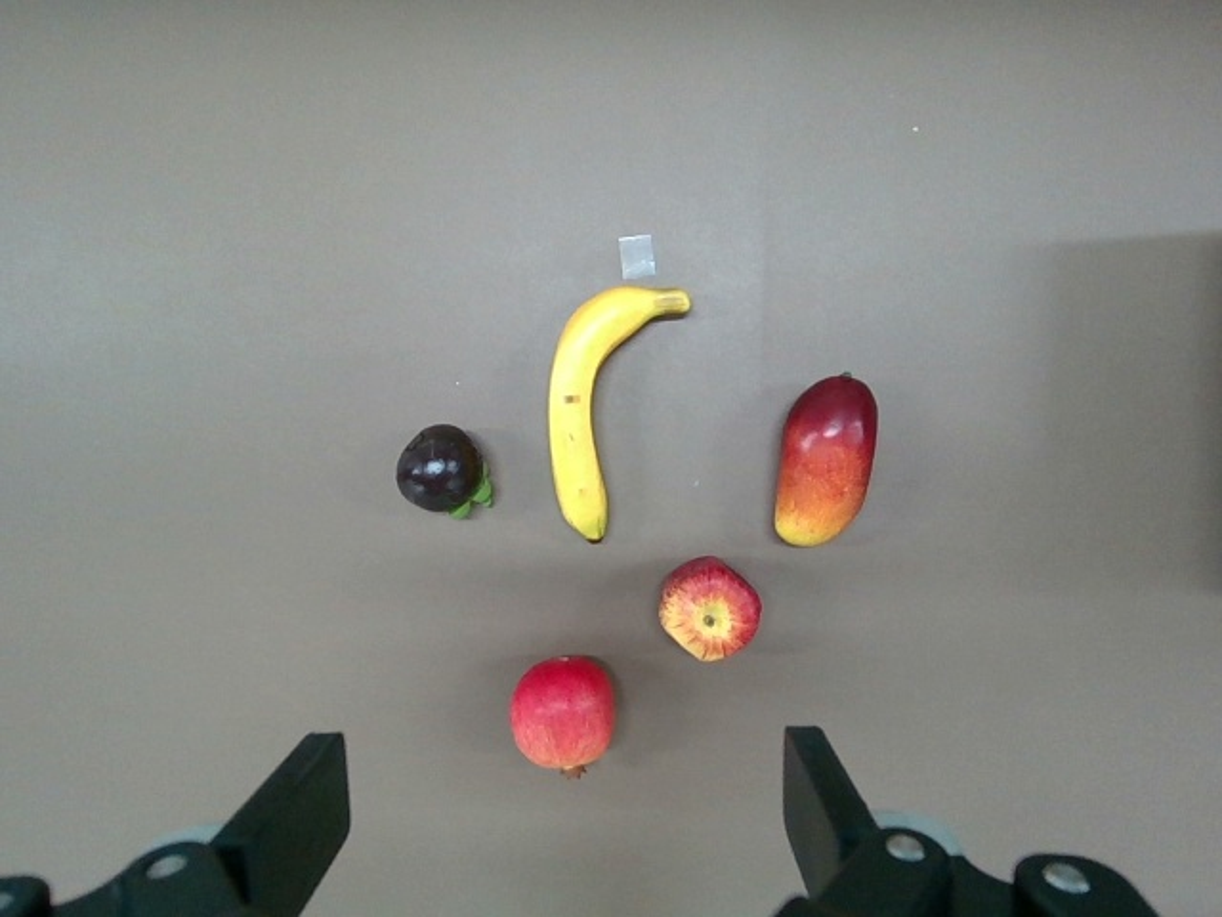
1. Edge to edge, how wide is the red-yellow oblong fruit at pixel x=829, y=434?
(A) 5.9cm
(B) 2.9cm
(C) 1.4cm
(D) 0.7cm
(A) 5.9cm
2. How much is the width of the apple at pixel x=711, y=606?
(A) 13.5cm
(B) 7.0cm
(B) 7.0cm
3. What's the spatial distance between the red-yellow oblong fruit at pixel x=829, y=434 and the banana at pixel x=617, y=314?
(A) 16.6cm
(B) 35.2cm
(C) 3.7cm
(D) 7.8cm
(A) 16.6cm
